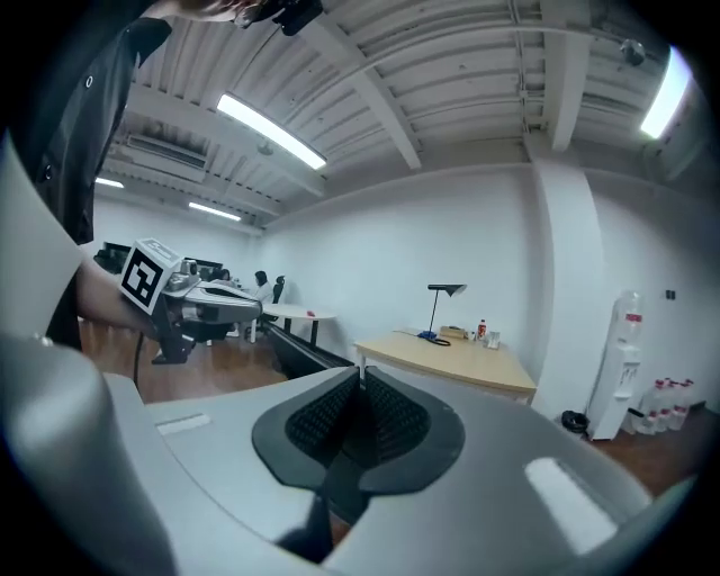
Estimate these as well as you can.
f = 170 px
Query: Identify whichever of the surface at (484, 349) and the surface at (268, 367) lies farther from the camera. Return JSON.
Result: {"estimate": "surface at (268, 367)"}
Query: ok so the surface at (340, 323) and the surface at (424, 273), which one is further away from the camera in this shot
Return JSON.
Result: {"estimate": "surface at (340, 323)"}
Query: Which is the more faraway one, the surface at (502, 199) or the surface at (372, 151)? Return JSON.
Result: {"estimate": "surface at (372, 151)"}
Query: dist the surface at (340, 323) to the surface at (314, 145) in feet? Return JSON.
Result: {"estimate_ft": 8.9}
Query: Looking at this photo, what's the depth of the surface at (314, 145) in feet? Return JSON.
Result: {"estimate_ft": 6.8}
Query: How far is the surface at (484, 349) away from the surface at (268, 367) in feet? Return JSON.
Result: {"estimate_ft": 7.8}
